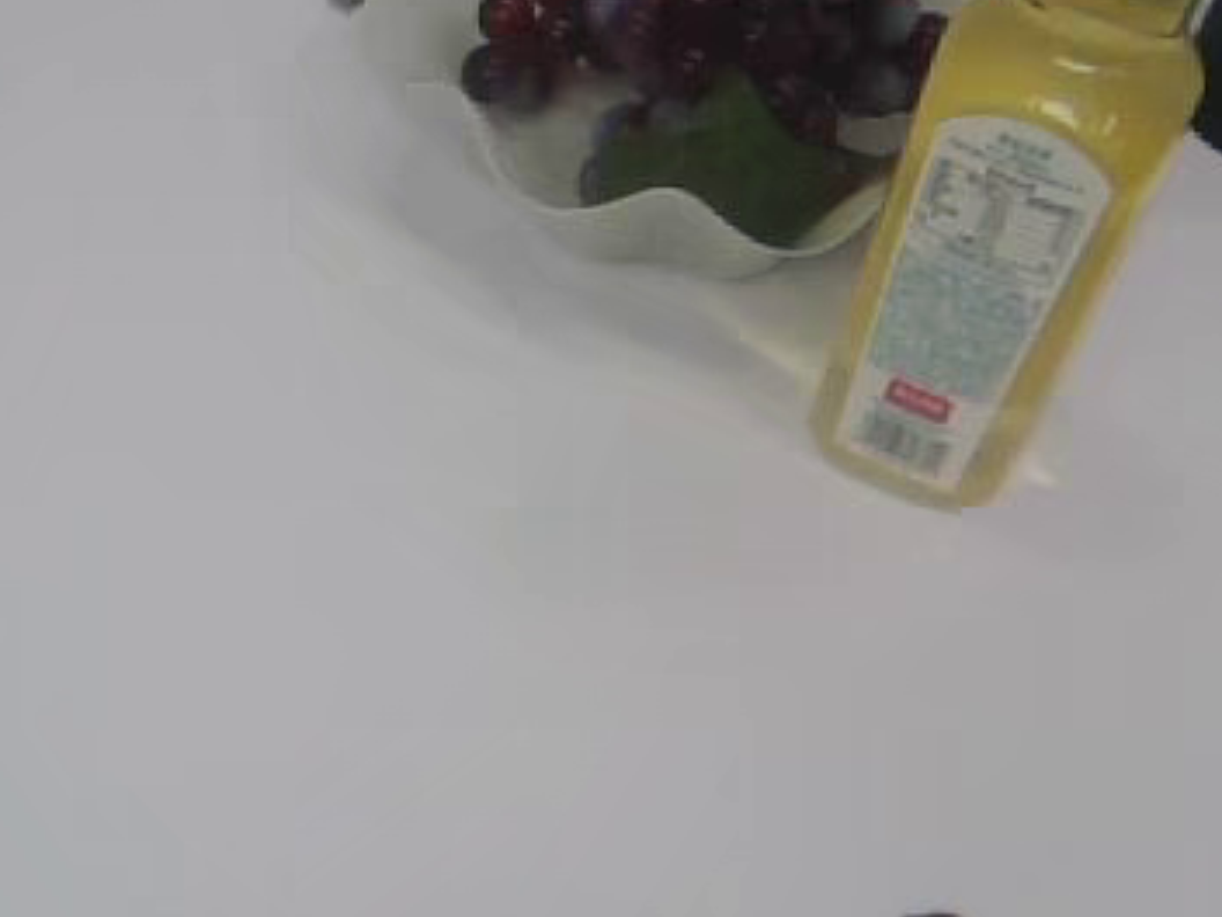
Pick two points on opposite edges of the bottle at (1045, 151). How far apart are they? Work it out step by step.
True span ≈ 5.5 cm
Edge pixels: (925, 100), (1146, 194)
Span in pixels = √((1146 - 925)² + (194 - 100)²) = 240 px
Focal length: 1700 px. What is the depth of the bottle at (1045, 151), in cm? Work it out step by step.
Depth = focal length × true span / span in pixels = 1700 × 5.5 / 240 = 39.0 cm
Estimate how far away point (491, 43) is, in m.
0.550
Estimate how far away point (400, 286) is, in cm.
51.6
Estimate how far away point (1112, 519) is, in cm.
48.9
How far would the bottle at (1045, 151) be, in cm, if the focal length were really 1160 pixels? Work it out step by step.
Depth = focal length × true span / span in pixels = 1160 × 5.5 / 240 = 26.6 cm
